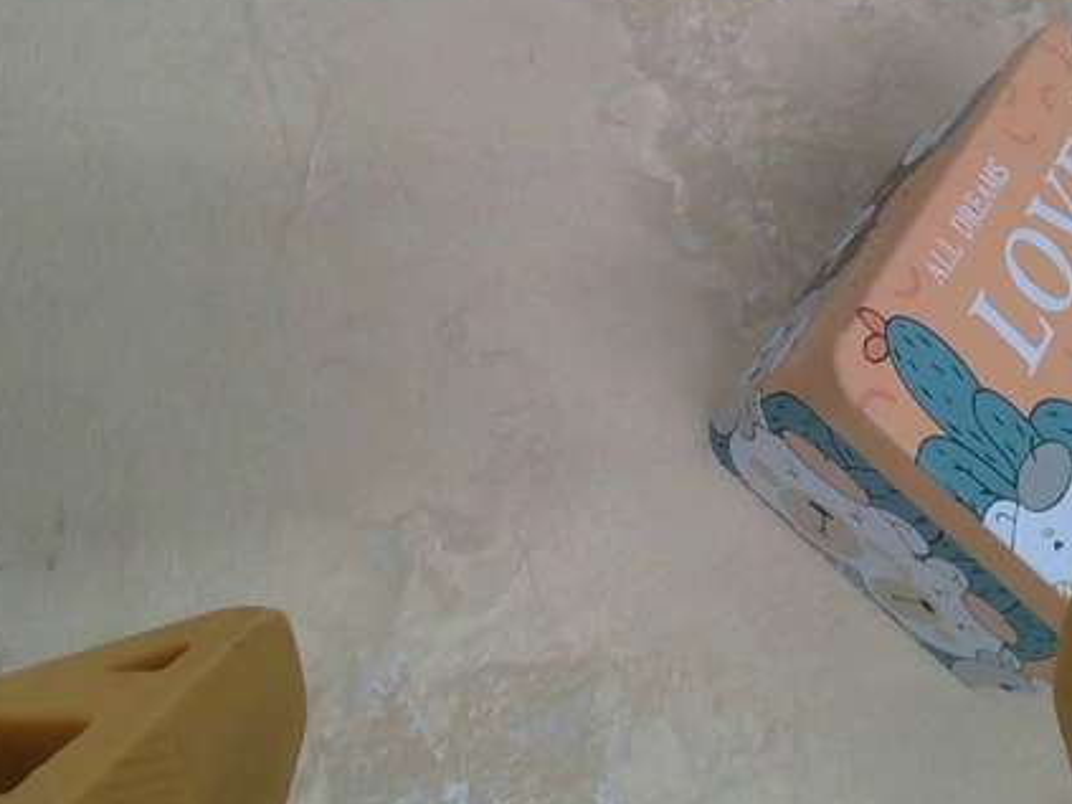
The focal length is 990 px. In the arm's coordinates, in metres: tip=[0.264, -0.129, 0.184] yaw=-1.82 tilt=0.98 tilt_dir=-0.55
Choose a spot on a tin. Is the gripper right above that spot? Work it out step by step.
Tin: pixel (1052, 363)
Spot straight below the gripper: (378, 714)
Offset right in the image ≈ 0.152 m
Offset up in the image ≈ 0.086 m
Image right, in the arm's axes = (cos(yaw), sin(yaw)) = (cos(-1.82), sin(-1.82)) = (-0.247, -0.969)
Image up, in the arm's axes = (-sin(yaw), cos(yaw)) = (0.969, -0.247)
Move = offset right * image right + offset up * image up = 0.152 * (-0.247, -0.969) + 0.086 * (0.969, -0.247) = (0.046, -0.169) m
Goal = tip + move = (0.264, -0.129) + (0.046, -0.169) = (0.310, -0.298) m
Length of the move = sqrt(0.046^2 + (-0.169)^2) = 0.175 m
Lined up (within 0.02 m)? 0.175 >= 0.02, so no
